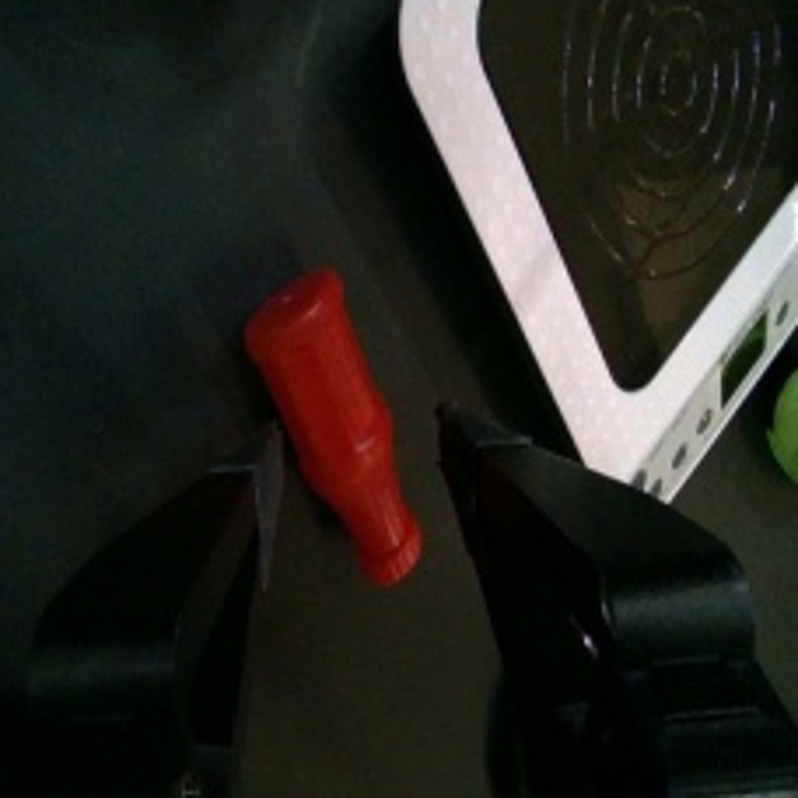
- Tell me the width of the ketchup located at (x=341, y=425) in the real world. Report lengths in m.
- That'd be about 0.026 meters.
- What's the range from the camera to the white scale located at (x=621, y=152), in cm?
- About 15.6 centimeters.
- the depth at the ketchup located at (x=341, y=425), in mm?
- It's roughly 142 millimeters from the lens.
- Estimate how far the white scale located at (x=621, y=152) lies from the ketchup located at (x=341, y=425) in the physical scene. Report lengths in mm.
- My estimate is 99 millimeters.
